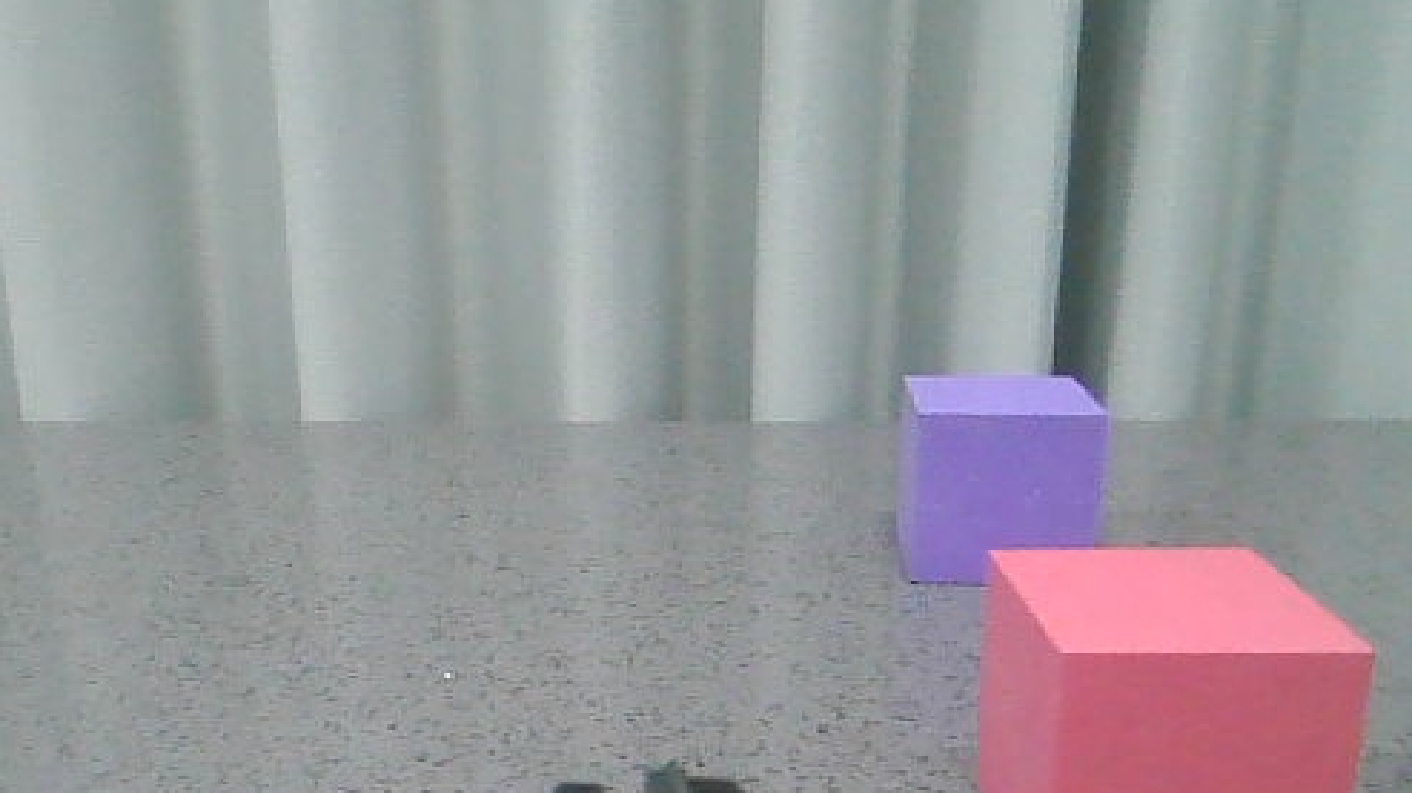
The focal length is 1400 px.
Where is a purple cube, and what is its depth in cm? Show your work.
Position in the image: (1001, 448)
Edges: (900, 479), (1104, 479)
Size in pixels = 1104 - 900 = 204 px
Actual size ~ 6.5 cm
Distance from the camera = focal length * actual size / size in pixels = 1400 * 6.5 / 204 = 44.6 cm
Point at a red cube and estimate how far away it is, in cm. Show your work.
Position in the image: (1172, 697)
Edges: (980, 734), (1361, 734)
Size in pixels = 1361 - 980 = 381 px
Actual size ~ 8.1 cm
Distance from the camera = focal length * actual size / size in pixels = 1400 * 8.1 / 381 = 29.8 cm
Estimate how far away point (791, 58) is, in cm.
65.6
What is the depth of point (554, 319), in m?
0.712
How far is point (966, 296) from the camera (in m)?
0.698
